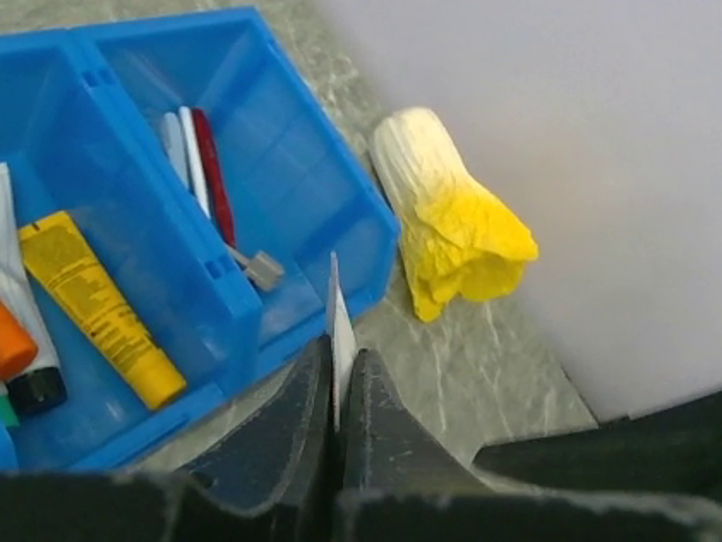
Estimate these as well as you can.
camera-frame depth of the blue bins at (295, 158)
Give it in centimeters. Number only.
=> 52.7
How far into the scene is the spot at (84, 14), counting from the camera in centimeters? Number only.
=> 55.9
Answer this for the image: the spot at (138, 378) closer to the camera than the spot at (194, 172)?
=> yes
